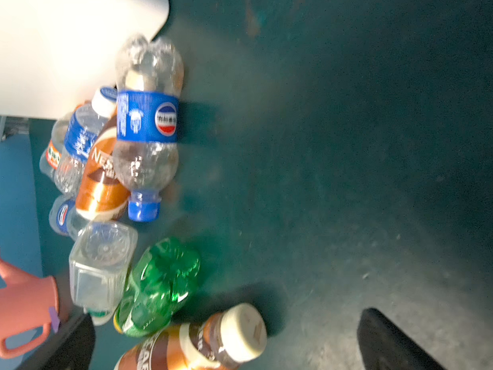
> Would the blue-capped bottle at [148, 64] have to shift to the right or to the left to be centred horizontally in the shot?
right
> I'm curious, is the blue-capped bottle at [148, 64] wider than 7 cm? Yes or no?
no
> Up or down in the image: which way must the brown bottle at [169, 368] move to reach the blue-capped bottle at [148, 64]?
up
